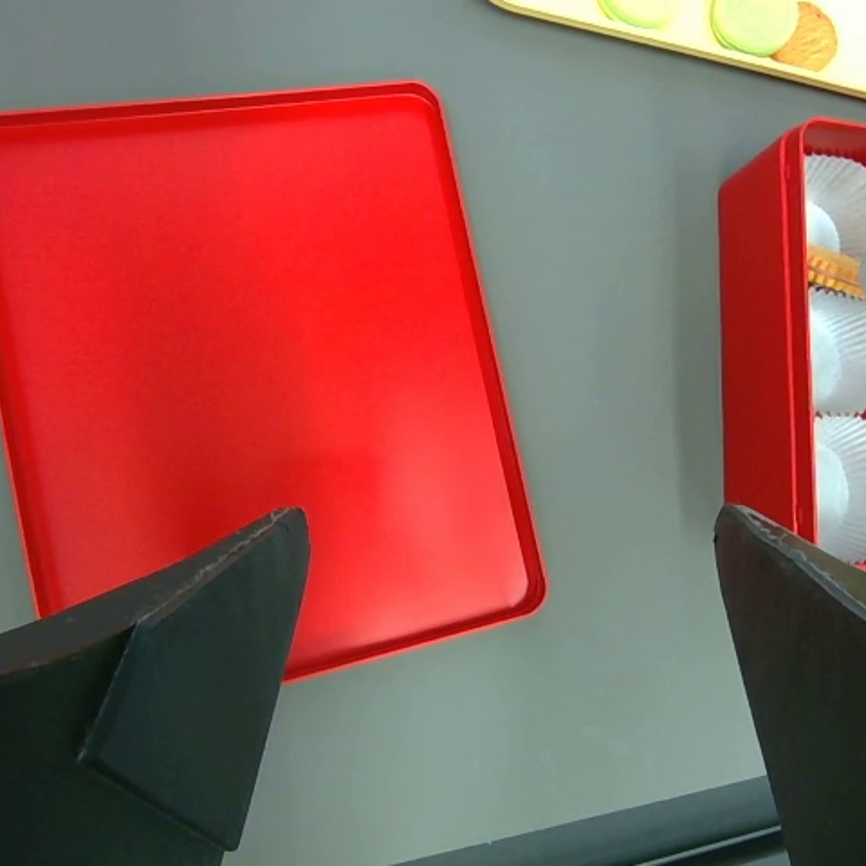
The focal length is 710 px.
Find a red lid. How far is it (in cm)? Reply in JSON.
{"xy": [226, 343], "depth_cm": 29.9}
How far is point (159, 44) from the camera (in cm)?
30.3
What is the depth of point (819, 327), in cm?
35.0
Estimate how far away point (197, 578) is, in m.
0.10
